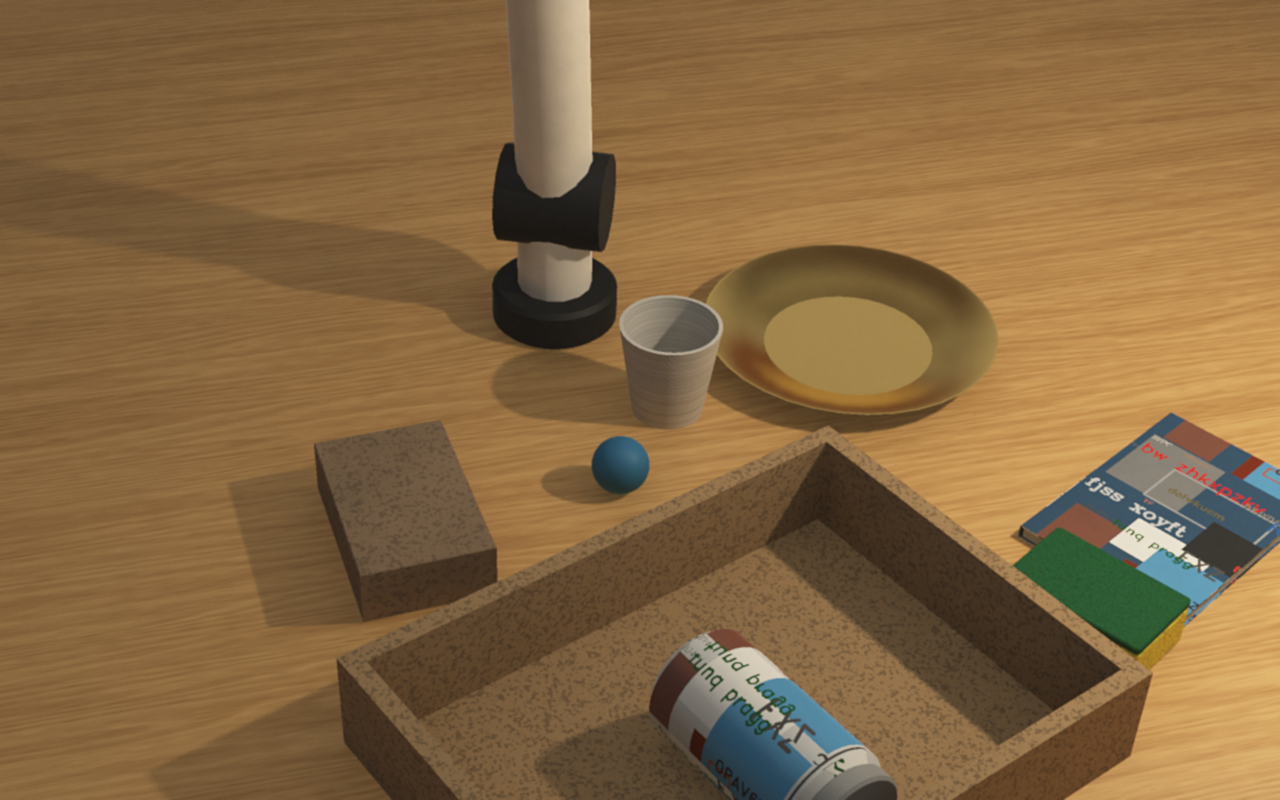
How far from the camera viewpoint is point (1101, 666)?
119.1cm

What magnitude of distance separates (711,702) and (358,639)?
0.269 meters

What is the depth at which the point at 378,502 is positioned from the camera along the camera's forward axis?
4.357 ft

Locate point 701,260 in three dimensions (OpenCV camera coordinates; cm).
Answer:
(5.3, -12.1, 166.4)

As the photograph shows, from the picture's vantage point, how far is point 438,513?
4.334ft

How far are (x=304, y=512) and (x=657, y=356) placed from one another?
0.282 m

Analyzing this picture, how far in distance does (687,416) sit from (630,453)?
0.098 m

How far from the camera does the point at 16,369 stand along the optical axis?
150.8 centimetres

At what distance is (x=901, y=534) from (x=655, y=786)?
259 mm

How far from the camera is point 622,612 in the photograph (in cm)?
130.0

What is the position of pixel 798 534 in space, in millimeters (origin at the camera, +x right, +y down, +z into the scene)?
(114, 97, 1376)

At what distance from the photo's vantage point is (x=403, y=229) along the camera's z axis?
5.539 ft

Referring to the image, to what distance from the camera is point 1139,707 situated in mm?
1189

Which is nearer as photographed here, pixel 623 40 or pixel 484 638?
pixel 484 638

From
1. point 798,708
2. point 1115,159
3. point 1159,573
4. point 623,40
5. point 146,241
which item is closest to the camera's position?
point 798,708

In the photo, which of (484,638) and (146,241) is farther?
(146,241)

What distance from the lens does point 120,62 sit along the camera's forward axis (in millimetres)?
1919
